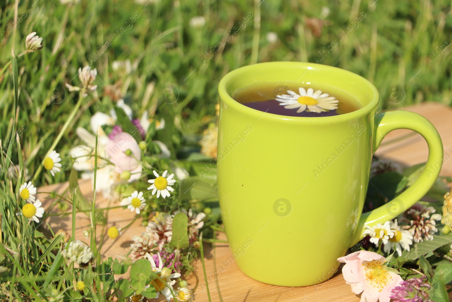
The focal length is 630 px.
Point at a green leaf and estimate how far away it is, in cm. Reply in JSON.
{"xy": [82, 199], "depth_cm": 37.1}
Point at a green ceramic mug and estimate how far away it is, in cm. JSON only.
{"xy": [289, 183], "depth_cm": 29.9}
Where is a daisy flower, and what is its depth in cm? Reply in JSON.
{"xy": [308, 100], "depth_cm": 32.6}
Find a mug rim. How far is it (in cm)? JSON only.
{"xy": [295, 119], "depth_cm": 28.7}
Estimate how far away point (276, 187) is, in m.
0.301
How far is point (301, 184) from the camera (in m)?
0.299
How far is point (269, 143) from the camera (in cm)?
29.5
